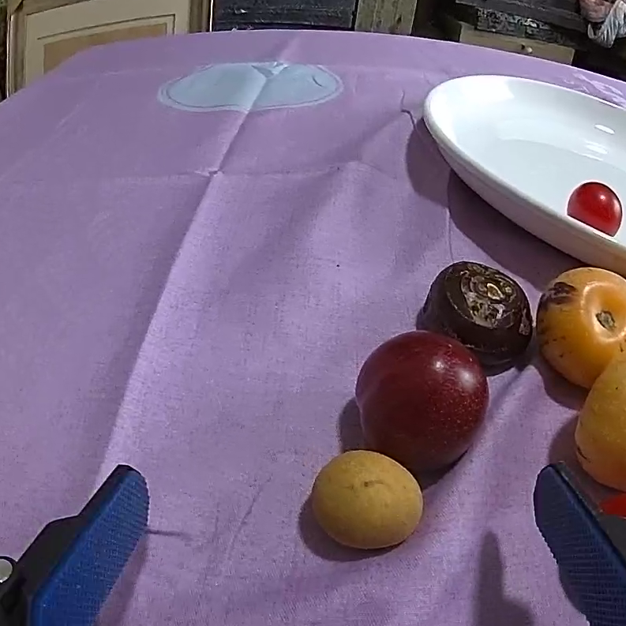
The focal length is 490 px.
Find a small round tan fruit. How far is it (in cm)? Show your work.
Position in the image: (369, 499)
Endpoints: (329, 538), (402, 465)
Size in pixels = sqrt((402 - 329)^2 + (538 - 465)^2) = 103 px
Real size ≈ 2.6 cm
Depth = focal length * real size / size in pixels = 490 * 2.6 / 103 = 12.4 cm
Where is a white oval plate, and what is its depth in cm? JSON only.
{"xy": [515, 166], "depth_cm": 28.3}
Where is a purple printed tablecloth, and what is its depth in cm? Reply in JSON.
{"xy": [104, 284], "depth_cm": 19.5}
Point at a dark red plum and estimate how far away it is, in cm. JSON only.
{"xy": [424, 399], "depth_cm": 12.5}
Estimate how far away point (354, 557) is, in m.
0.124
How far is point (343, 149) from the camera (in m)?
0.294
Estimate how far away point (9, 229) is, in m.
0.224
